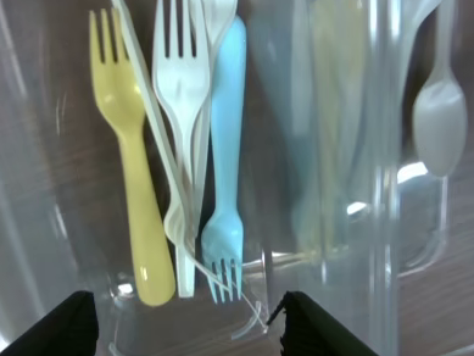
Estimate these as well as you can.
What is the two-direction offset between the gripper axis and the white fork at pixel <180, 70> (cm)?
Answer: left: 0.6 cm; up: 3.1 cm
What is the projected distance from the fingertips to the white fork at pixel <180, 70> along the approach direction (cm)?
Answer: 12.6 cm
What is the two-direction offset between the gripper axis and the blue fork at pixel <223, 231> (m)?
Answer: right: 0.018 m; down: 0.060 m
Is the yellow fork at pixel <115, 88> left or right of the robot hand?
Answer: left
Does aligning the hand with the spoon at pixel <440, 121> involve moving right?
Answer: yes
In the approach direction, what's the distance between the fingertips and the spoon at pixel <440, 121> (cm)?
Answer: 15.6 cm
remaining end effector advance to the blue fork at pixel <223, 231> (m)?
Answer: 0.120 m
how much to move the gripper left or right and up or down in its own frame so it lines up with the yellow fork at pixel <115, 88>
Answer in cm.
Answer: left: 3.7 cm; up: 2.4 cm
